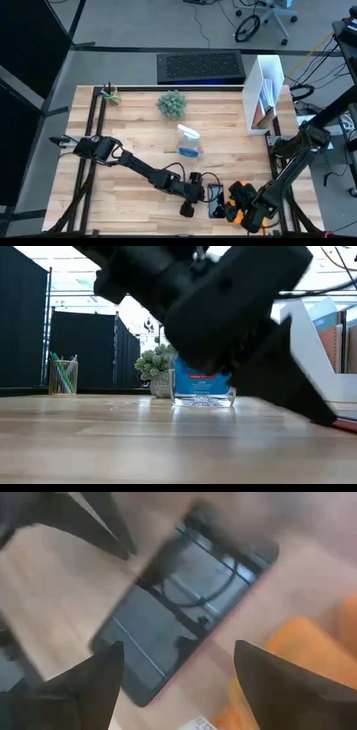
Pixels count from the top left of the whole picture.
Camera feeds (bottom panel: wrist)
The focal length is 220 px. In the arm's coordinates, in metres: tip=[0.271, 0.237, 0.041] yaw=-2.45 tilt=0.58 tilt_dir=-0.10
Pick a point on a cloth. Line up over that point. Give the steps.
Cloth: at (303, 651)
Going straight down, the gripper lands at: (202, 640)
Gap right in the image ≈ 0.062 m
Gap up in the image ≈ -0.003 m
Image right, in the arm's axes = (cos(yaw), sin(yaw)) = (cos(-2.45), sin(-2.45)) = (-0.770, -0.638)
Image up, in the arm's axes = (-sin(yaw), cos(yaw)) = (0.638, -0.770)
Move = gap right × image right + gap up × image up = 0.062 × (-0.770, -0.638) + (-0.003) × (0.638, -0.770) = (-0.050, -0.037) m
Target = tip + move = (0.271, 0.237) + (-0.050, -0.037) = (0.221, 0.200) m
Length of the move = √((-0.050)² + (-0.037)²) = 0.062 m
Already lined up (within 0.02 m)? 0.062 ≥ 0.02, so no
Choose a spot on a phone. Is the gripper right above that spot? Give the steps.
Phone: at (178, 611)
Going straight down, the gripper lands at: (202, 640)
Gap right in the image ≈ -0.018 m
Gap up in the image ≈ 0.022 m
Image right, in the arm's axes = (cos(yaw), sin(yaw)) = (cos(-2.45), sin(-2.45)) = (-0.770, -0.638)
Image up, in the arm's axes = (-sin(yaw), cos(yaw)) = (0.638, -0.770)
Move = gap right × image right + gap up × image up = -0.018 × (-0.770, -0.638) + 0.022 × (0.638, -0.770) = (0.028, -0.005) m
Target = tip + move = (0.271, 0.237) + (0.028, -0.005) = (0.299, 0.232) m
Length of the move = √(0.028² + (-0.005)²) = 0.028 m
Lined up (within 0.02 m)? 0.028 ≥ 0.02, so no
